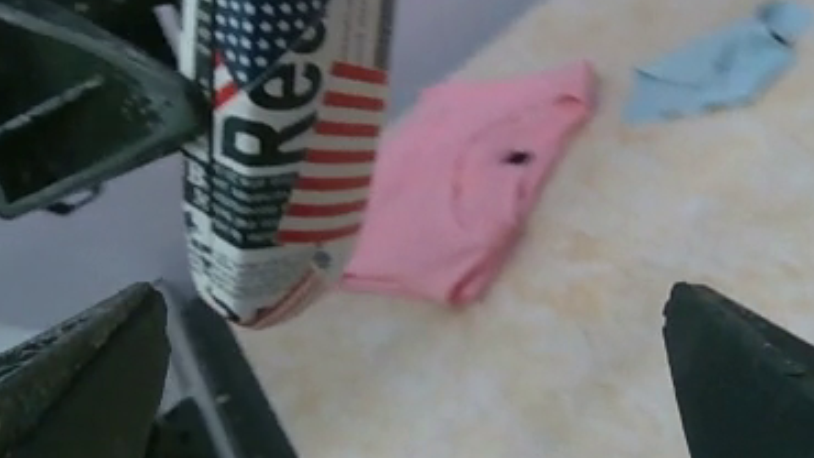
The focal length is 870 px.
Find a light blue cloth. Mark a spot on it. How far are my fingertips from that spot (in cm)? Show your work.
Where the fingertips would meet: at (422, 300), depth ≈ 14.9 cm
Light blue cloth: at (720, 71), depth ≈ 65.8 cm
Forward = object depth − fingertip depth = 65.8 − 14.9 = 50.9 cm
Right of the fingertips ≈ 21.5 cm
Down from the fingertips ≈ -10.6 cm
Total distance = √(forward² + right² + down²) = √(50.9² + 21.5² + (-10.6)²) = 56.3 cm
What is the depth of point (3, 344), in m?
0.526
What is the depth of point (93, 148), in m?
0.238
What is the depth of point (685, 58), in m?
0.691
